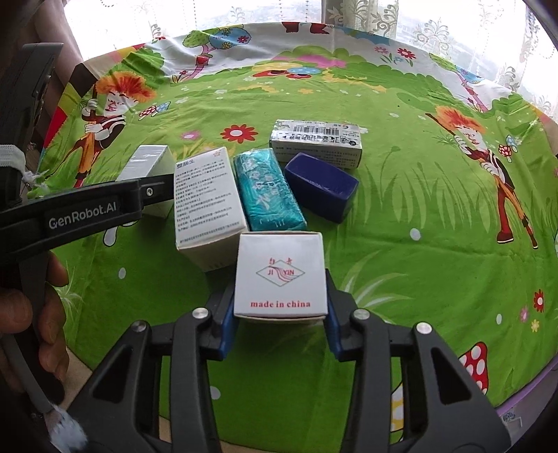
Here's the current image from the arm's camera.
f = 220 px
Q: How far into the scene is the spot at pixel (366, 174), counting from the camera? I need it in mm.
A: 171 mm.
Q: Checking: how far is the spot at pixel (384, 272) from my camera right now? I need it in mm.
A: 128 mm.
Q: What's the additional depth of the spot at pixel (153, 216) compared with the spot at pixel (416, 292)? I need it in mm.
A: 39 mm.
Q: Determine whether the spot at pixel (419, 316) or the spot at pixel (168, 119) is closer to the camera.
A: The spot at pixel (419, 316).
